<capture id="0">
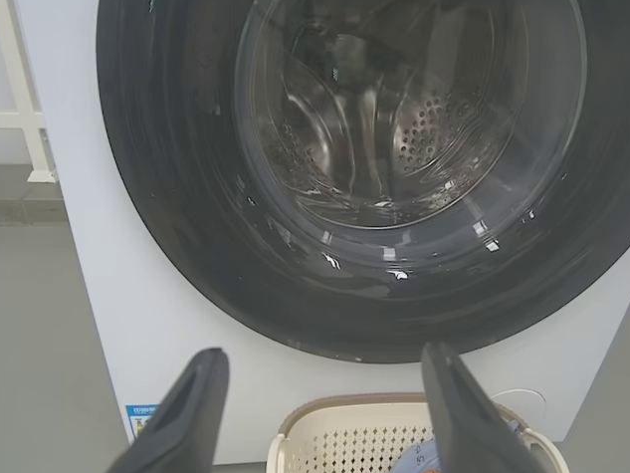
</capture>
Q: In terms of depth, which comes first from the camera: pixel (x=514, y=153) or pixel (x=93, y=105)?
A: Pixel (x=93, y=105).
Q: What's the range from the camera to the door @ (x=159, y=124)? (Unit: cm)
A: About 36.6 centimeters.
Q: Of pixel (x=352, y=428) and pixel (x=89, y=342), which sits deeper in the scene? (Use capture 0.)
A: Pixel (x=89, y=342).
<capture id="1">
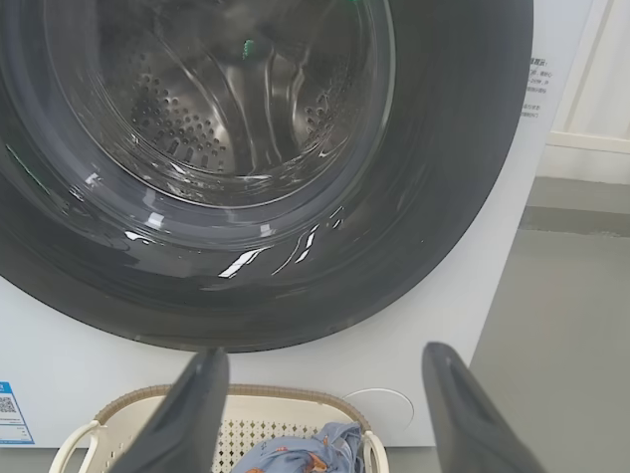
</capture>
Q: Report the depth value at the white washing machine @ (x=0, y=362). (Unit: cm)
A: About 50.3 centimeters.
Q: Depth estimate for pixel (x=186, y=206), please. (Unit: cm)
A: About 46.9 centimeters.
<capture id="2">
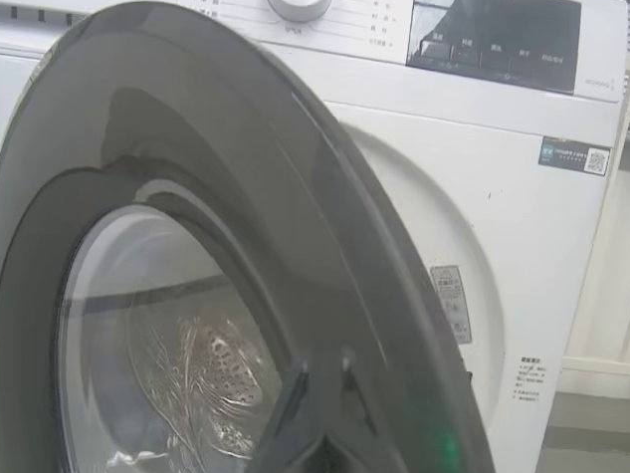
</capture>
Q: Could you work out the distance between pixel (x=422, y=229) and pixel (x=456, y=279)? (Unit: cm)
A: About 5.7 centimeters.
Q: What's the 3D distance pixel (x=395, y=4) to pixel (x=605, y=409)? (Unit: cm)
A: About 133.2 centimeters.
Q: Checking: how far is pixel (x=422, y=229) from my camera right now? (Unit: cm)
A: About 42.7 centimeters.
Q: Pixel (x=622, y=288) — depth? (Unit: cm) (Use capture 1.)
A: About 99.3 centimeters.
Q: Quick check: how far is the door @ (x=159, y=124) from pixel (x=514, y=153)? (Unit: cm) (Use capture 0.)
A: About 31.4 centimeters.
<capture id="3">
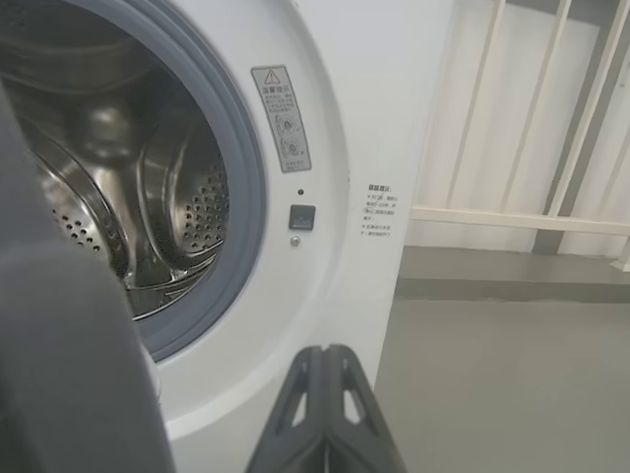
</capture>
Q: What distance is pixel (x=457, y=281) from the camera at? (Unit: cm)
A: About 131.4 centimeters.
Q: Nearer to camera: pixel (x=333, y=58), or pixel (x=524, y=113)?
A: Pixel (x=333, y=58).
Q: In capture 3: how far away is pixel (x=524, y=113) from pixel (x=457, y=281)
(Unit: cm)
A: About 48.0 centimeters.
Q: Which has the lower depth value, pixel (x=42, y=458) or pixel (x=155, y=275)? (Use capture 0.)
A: Pixel (x=155, y=275).
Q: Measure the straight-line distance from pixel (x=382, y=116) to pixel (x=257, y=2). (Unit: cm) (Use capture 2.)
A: About 12.7 centimeters.
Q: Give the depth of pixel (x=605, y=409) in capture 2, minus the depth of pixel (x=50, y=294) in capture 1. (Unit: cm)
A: 86.5 centimeters.
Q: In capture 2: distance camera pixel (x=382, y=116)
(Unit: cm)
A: About 40.0 centimeters.
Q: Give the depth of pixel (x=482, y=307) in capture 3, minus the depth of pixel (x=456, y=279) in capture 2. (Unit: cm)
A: 81.3 centimeters.
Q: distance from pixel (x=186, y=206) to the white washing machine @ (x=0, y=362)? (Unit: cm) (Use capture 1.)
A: About 25.6 centimeters.
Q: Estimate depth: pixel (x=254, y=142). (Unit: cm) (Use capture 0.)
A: About 42.3 centimeters.
